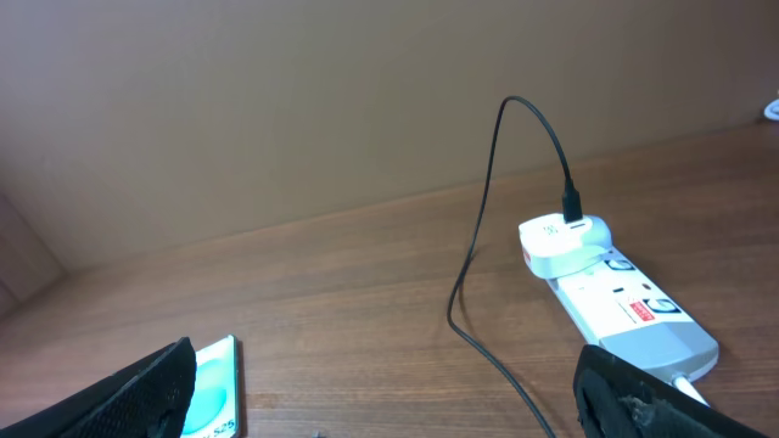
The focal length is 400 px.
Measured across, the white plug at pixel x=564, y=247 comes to 0.07 meters.
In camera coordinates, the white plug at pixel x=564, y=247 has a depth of 0.32 meters.
